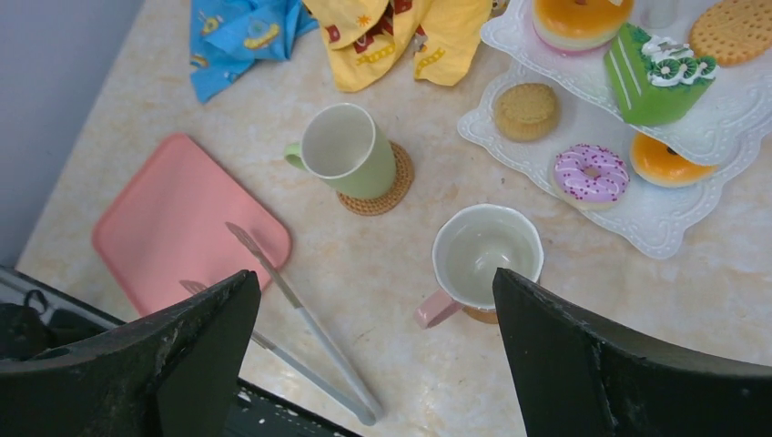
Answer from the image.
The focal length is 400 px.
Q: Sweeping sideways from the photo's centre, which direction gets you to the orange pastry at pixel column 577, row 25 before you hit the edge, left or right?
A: Right
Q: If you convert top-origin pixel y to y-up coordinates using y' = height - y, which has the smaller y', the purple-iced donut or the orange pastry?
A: The purple-iced donut
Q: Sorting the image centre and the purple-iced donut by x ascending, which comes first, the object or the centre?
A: The centre
